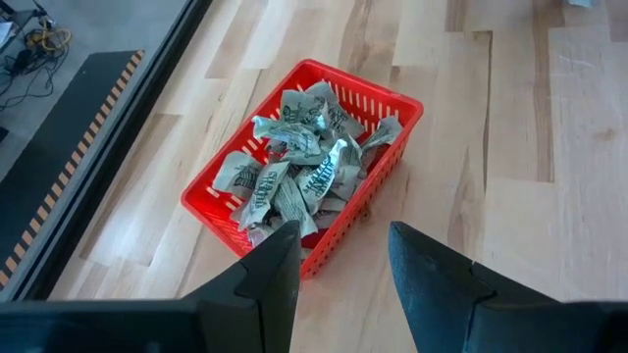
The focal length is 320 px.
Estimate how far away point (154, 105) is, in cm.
37.5
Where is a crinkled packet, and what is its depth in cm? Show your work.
Pixel: (240, 168)
Endpoints: (230, 191), (248, 155)
Size in the image = √((248 − 230)² + (191 − 155)²) = 40 px
Physical size ≈ 3.1 cm
Distance from the camera = focal length × physical size / size in the image = 320 × 3.1 / 40 = 24.8 cm
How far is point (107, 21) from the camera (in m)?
2.272
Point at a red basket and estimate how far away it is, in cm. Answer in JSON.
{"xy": [371, 102], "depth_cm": 23.9}
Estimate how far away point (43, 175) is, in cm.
168.5
